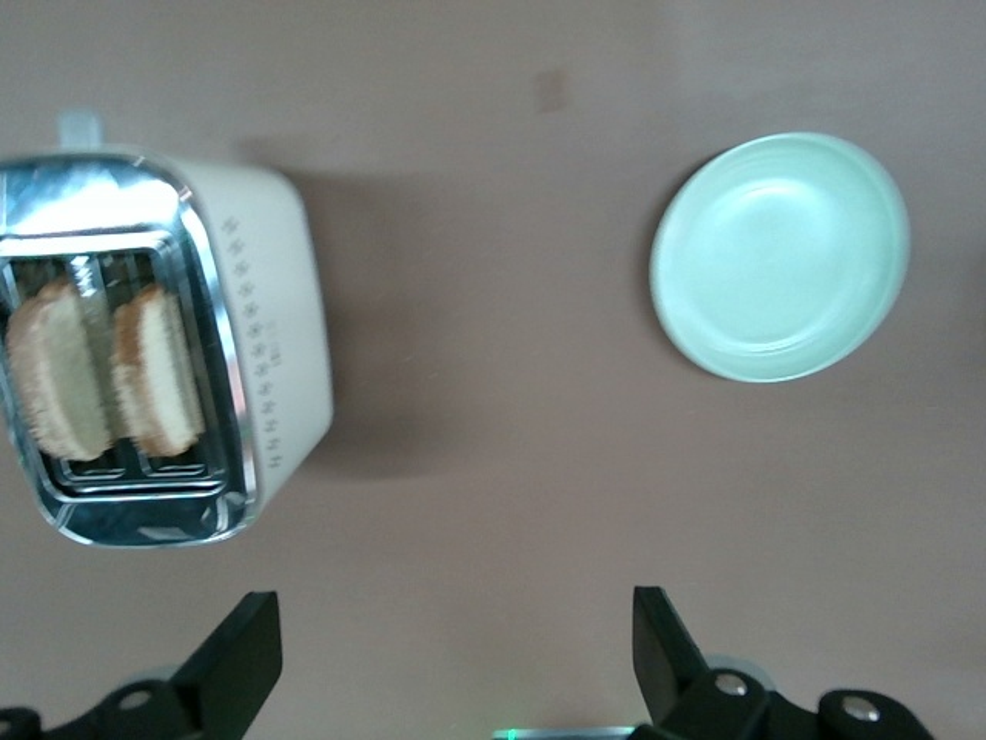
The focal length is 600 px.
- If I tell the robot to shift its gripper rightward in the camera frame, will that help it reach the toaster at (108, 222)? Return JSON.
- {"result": "no"}
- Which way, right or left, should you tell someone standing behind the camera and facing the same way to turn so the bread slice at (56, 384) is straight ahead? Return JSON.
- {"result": "left"}
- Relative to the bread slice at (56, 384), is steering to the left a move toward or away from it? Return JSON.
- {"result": "toward"}
